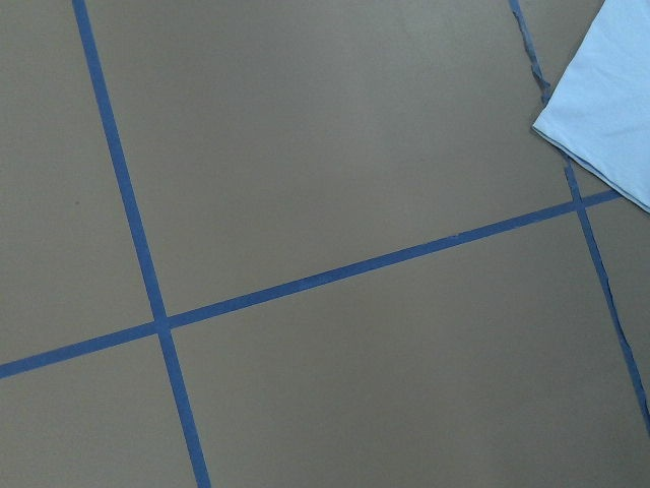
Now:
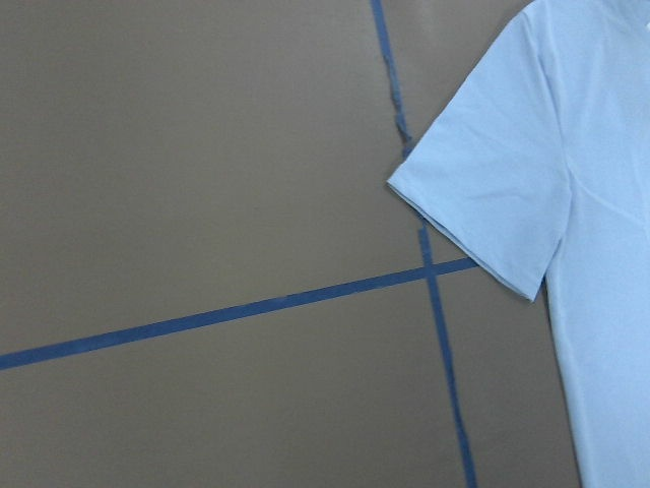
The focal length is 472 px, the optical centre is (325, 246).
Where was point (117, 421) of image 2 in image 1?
[338, 346]
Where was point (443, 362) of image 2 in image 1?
[600, 283]
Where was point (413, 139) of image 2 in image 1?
[551, 86]
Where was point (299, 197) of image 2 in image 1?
[459, 147]
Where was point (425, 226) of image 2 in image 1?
[569, 163]
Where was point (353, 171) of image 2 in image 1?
[502, 120]
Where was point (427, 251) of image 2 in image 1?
[574, 186]
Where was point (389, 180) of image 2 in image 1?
[534, 124]
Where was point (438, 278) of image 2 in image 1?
[587, 210]
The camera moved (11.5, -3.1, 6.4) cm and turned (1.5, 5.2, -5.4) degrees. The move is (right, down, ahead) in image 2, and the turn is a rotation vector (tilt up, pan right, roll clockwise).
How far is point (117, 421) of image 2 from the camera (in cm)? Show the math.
In image 1: (338, 346)
Lens distortion: small
Without the rotation = (338, 346) rotated by (-1.5, -5.2, 5.4) degrees = (285, 358)
Disparity in x = 285 - 117 = 168 px
Pixels from centre = 285 - 325 = -40 px
Depth = (focal length * move right - pixels from centre * move ahead) / disparity = (472 * 11.5 - (-40) * 6.4) / 168 = (5428 - (-256)) / 168 = 5684 / 168 = 33.8 cm
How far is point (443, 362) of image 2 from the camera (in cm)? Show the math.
In image 1: (600, 283)
Lens distortion: small
Without the rotation = (600, 283) rotated by (-1.5, -5.2, 5.4) degrees = (541, 316)
Disparity in x = 541 - 443 = 98 px
Pixels from centre = 541 - 325 = 216 px
Depth = (focal length * move right - pixels from centre * move ahead) / disparity = (472 * 11.5 - 216 * 6.4) / 98 = (5428 - 1382.4) / 98 = 4045.6 / 98 = 41.3 cm
